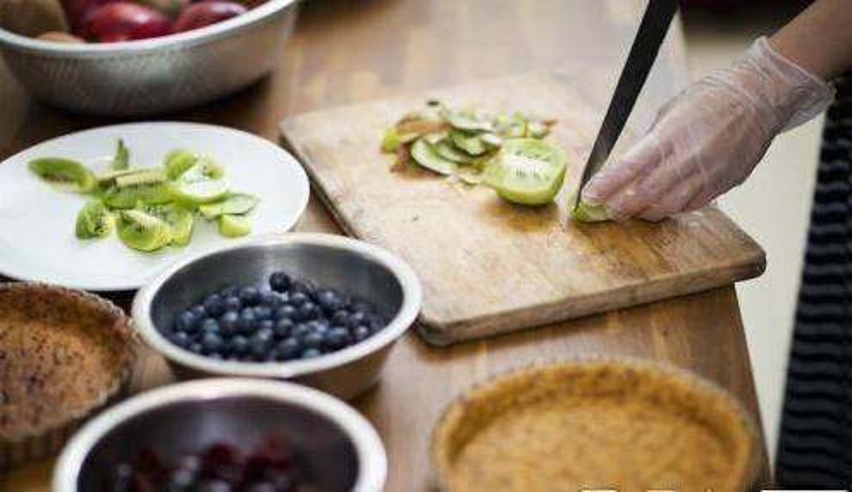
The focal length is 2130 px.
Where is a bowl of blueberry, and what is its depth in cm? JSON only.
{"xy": [281, 310], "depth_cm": 121.8}
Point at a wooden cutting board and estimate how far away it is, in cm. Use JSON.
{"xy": [498, 234], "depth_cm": 137.3}
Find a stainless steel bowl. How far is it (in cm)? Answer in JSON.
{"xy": [298, 262], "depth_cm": 127.5}
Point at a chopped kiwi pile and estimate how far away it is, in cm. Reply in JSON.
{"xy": [150, 198], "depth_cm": 139.6}
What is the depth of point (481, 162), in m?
1.464
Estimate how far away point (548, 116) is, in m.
1.528
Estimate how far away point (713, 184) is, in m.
1.401
